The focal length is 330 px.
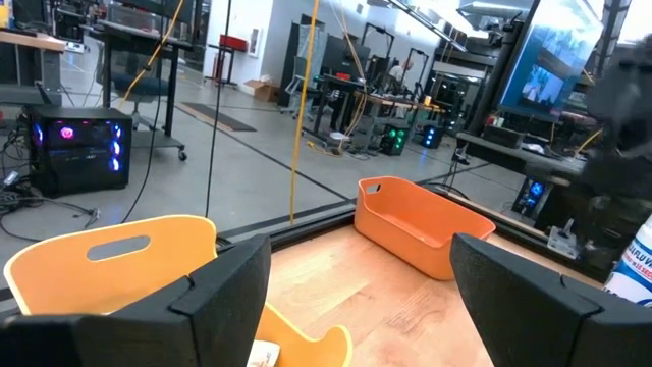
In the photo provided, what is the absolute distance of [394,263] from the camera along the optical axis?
0.47m

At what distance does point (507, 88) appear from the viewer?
2.948ft

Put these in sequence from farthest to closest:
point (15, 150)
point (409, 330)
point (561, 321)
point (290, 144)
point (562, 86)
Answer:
point (290, 144) → point (15, 150) → point (562, 86) → point (409, 330) → point (561, 321)

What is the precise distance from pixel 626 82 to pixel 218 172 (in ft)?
7.71

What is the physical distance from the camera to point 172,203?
73.66 inches

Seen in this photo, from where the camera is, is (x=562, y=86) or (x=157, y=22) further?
(x=157, y=22)

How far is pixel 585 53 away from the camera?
1.15m

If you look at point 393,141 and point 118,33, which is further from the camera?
point 393,141

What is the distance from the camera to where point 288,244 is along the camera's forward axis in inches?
17.60

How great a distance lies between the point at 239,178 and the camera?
2.40 m

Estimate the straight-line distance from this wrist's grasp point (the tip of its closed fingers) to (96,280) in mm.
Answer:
243

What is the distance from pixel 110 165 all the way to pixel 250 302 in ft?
6.80

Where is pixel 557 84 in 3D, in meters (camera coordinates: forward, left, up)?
(1.094, -0.768, 0.346)

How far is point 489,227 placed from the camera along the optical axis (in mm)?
505

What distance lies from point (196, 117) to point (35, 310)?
3721 mm

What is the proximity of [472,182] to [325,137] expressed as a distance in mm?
1690

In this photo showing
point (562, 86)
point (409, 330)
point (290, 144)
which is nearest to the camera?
point (409, 330)

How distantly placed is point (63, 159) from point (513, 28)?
1.98 meters

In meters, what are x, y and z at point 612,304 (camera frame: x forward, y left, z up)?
(0.061, -0.053, -0.022)

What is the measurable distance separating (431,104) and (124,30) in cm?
324.5

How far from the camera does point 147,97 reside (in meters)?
2.31

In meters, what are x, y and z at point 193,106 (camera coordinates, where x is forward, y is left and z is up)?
(3.936, 1.627, 0.967)

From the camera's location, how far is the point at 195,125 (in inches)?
130.74

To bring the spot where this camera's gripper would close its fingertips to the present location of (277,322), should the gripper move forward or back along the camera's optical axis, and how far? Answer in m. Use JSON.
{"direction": "forward", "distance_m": 0.131}

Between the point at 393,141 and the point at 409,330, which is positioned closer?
the point at 409,330

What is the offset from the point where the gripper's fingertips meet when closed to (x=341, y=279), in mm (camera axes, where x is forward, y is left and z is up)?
(291, -6, -93)

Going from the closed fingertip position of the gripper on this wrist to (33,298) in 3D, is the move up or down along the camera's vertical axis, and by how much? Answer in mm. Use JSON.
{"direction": "down", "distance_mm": 54}
